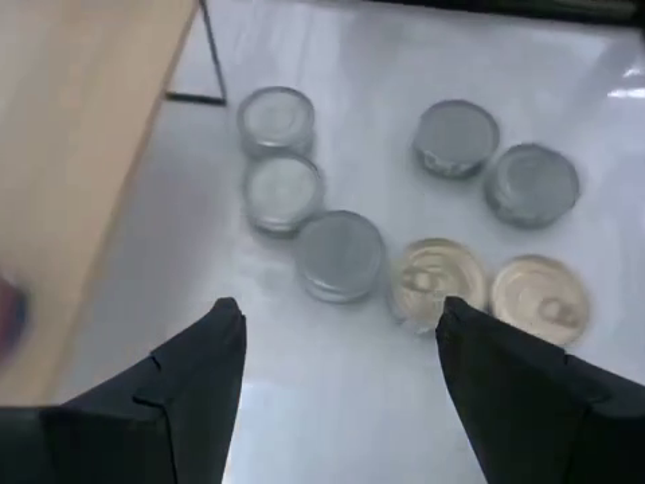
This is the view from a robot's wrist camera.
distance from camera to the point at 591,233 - 19 inches
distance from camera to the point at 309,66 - 22 inches
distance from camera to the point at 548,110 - 21 inches
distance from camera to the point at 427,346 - 16 inches
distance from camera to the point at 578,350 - 16 inches
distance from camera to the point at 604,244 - 18 inches
